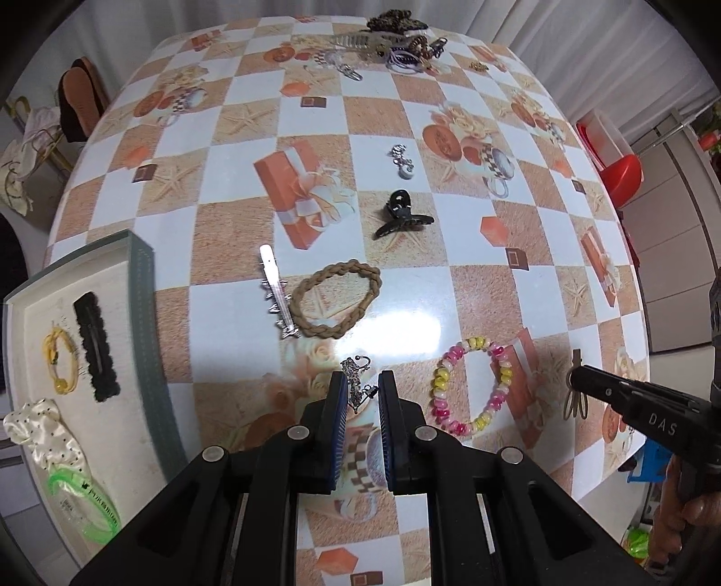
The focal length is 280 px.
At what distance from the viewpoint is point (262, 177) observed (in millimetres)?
193

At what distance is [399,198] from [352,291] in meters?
0.075

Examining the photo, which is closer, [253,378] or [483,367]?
[253,378]

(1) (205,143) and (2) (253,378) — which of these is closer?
(2) (253,378)

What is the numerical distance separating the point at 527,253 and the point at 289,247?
0.684ft

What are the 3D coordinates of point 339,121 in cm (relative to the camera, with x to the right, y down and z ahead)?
(-2.2, -17.6, 21.9)

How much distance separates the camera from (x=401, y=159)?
219 millimetres

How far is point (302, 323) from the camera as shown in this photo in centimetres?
17.6

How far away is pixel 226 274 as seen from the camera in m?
0.175

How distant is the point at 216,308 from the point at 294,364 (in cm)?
6.6

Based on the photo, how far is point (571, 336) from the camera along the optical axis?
0.712ft

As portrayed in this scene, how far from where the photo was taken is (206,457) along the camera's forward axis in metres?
0.063

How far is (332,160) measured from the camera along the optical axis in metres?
0.207

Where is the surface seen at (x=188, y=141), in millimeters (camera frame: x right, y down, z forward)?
(-165, -156, 188)

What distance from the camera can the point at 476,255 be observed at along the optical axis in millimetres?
212

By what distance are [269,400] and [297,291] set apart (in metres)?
0.073

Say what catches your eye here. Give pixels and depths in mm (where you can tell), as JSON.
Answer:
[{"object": "yellow bracelet", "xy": [59, 360]}, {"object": "black fuzzy clip", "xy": [95, 347]}, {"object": "silver clip", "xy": [277, 288], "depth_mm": 175}, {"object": "silver charm", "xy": [403, 160], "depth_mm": 219}, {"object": "tray", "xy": [144, 315], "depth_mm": 140}, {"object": "green band", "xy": [85, 504]}]
